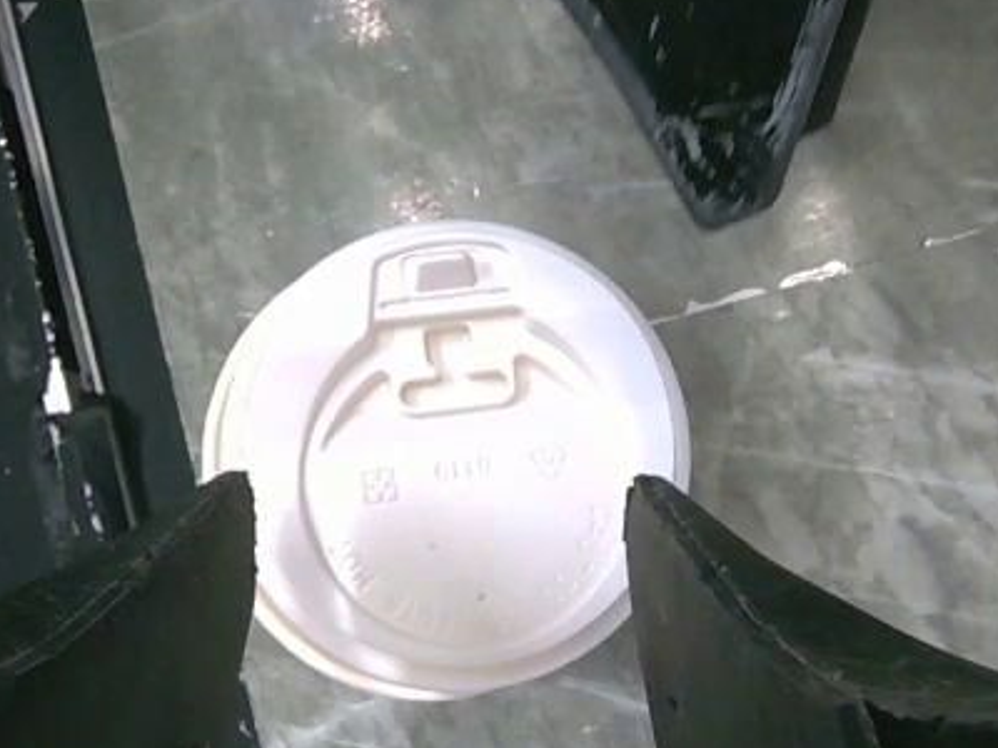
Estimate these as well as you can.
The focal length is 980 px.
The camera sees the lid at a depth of 17.7 cm.
